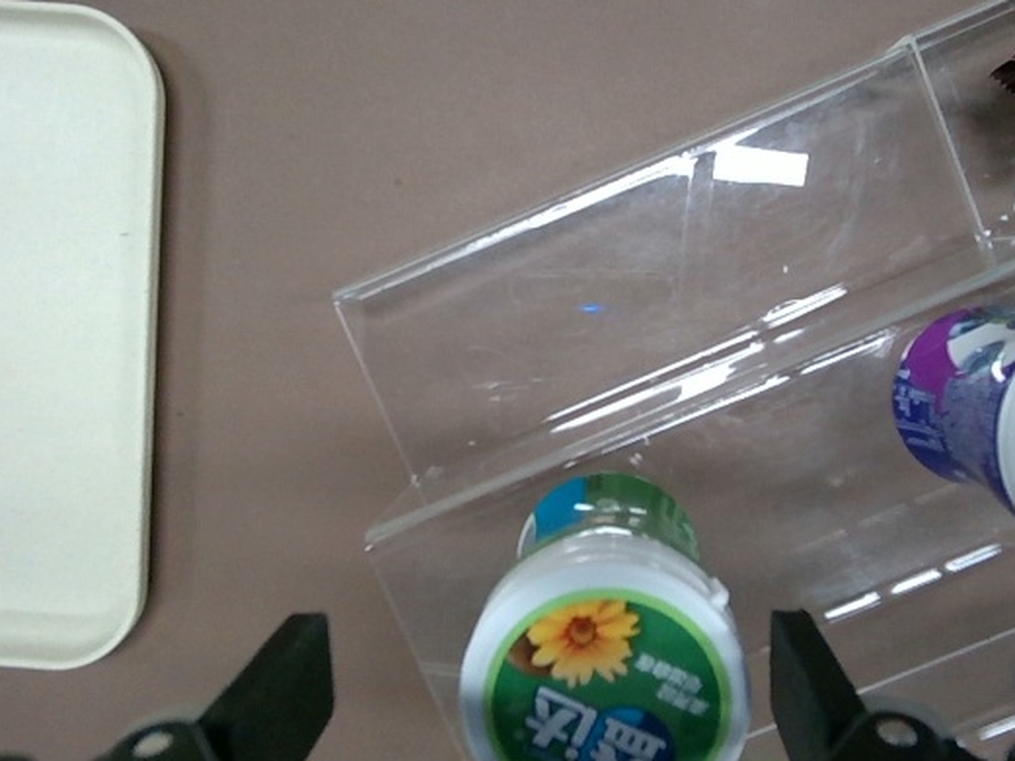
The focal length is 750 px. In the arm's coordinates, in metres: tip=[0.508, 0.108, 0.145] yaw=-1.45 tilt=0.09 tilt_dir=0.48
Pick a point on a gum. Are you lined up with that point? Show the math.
Gum: pixel (602, 703)
Going straight down, the gripper lands at: (557, 618)
Gap right in the image ≈ 0.010 m
Gap up in the image ≈ -0.010 m
Image right, in the arm's axes = (cos(yaw), sin(yaw)) = (cos(-1.45), sin(-1.45)) = (0.121, -0.993)
Image up, in the arm's axes = (-sin(yaw), cos(yaw)) = (0.993, 0.121)
Move = gap right * image right + gap up * image up = 0.010 * (0.121, -0.993) + (-0.010) * (0.993, 0.121) = (-0.009, -0.011) m
Goal = tip + move = (0.508, 0.108) + (-0.009, -0.011) = (0.499, 0.097) m
Distance to move = sqrt((-0.009)^2 + (-0.011)^2) = 0.014 m
Lined up (within 0.02 m)? 0.014 < 0.02, so yes
